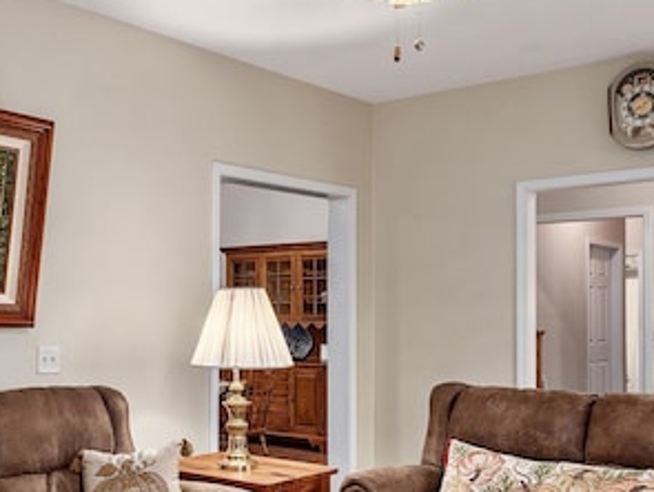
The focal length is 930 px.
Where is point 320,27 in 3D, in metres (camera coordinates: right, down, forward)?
(-0.04, -1.03, 4.50)

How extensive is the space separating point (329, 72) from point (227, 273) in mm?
4260

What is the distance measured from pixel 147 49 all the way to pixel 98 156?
63 centimetres

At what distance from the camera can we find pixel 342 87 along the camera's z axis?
5.68 metres

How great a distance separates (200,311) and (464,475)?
1589 mm

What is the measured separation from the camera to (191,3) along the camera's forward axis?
4.08 meters

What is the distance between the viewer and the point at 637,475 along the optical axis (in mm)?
3565

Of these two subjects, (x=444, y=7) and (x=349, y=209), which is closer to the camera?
(x=444, y=7)

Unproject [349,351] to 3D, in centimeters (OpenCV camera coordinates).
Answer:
(13, 66, 585)

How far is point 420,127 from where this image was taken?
5960 millimetres

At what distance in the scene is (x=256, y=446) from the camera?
854 centimetres

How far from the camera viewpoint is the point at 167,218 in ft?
14.8

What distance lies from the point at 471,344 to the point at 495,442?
5.56 feet

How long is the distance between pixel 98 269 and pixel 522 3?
2.21 metres

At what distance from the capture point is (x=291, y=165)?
5.35m

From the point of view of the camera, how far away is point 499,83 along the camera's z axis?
5.68m

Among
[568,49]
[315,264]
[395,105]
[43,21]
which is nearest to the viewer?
[43,21]

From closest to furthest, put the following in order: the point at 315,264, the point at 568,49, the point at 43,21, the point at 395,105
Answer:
the point at 43,21 < the point at 568,49 < the point at 395,105 < the point at 315,264

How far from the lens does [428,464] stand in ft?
13.7

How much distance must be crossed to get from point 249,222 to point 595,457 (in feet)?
19.0

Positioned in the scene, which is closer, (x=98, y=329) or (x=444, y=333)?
(x=98, y=329)

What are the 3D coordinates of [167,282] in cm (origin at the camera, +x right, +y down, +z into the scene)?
(-78, 18, 449)

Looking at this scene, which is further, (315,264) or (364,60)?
(315,264)
